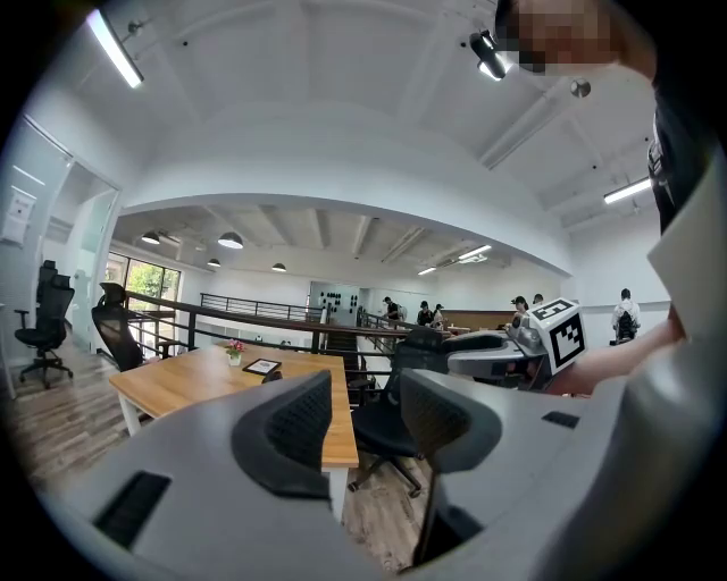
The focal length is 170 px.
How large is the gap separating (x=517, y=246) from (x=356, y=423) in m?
2.770

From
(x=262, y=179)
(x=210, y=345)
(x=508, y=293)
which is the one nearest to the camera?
(x=210, y=345)

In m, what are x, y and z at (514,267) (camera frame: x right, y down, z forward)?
(4.473, -0.619, 4.076)

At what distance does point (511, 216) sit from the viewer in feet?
6.295

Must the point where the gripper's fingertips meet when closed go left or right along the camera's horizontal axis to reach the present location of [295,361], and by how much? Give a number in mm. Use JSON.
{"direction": "left", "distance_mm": 468}

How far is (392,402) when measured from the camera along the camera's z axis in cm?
122.3

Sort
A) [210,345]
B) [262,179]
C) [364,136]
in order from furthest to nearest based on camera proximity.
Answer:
[364,136] → [262,179] → [210,345]

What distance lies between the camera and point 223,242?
2791mm

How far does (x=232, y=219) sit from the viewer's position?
4302mm

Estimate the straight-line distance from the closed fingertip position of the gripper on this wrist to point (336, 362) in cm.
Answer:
120.7

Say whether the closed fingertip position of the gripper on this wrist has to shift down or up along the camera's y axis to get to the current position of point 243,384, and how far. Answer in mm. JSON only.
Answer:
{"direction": "down", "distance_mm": 391}

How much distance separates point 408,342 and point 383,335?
0.234 metres

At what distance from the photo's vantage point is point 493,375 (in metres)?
0.163

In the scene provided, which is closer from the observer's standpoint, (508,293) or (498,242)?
(498,242)

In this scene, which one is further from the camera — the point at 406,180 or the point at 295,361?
the point at 406,180

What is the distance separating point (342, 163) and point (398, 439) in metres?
2.383

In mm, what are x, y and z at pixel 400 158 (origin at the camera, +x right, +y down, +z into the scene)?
(439, -1529, 1700)

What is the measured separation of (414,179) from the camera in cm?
168.6

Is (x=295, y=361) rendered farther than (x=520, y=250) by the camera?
No

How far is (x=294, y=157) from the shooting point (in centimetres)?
149.9

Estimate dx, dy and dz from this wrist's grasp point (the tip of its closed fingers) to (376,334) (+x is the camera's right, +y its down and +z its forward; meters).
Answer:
(0.114, 0.363, 1.393)

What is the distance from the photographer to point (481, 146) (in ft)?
6.041

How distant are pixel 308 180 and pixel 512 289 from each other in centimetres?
554.1

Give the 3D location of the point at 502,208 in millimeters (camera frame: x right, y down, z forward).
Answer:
(1990, -1142, 1903)

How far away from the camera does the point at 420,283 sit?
20.418 ft

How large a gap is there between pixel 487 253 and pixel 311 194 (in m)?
4.728

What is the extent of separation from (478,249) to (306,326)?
4.525 m
